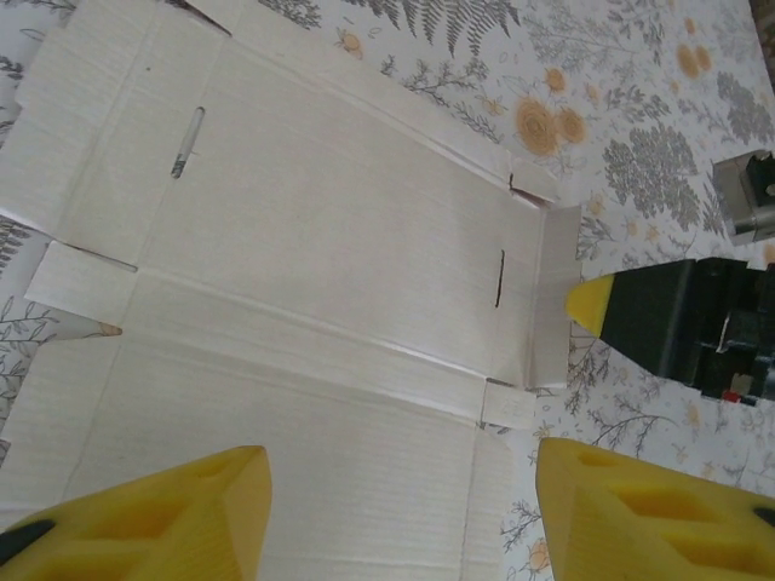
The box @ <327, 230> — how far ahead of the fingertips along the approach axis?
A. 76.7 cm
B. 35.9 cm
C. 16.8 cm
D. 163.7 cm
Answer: C. 16.8 cm
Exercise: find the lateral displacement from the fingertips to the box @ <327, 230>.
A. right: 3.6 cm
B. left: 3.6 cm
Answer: B. left: 3.6 cm
